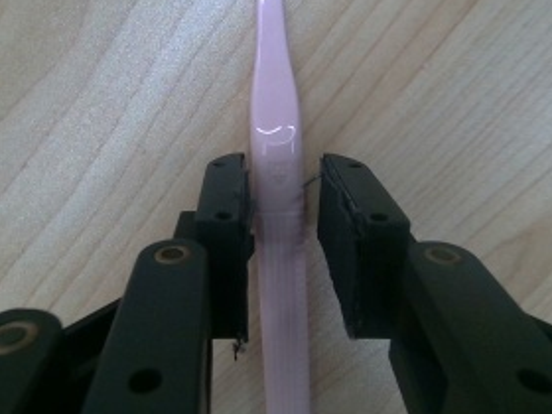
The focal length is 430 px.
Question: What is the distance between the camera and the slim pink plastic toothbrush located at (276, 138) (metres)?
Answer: roughly 0.093 metres

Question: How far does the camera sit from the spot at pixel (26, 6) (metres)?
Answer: roughly 0.099 metres

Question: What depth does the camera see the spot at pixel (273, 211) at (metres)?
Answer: roughly 0.097 metres

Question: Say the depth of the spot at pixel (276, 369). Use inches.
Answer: roughly 4.2 inches

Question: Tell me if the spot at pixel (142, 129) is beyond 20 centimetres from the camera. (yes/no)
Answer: no

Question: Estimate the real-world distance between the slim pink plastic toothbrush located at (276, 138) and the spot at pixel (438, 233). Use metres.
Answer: roughly 0.057 metres

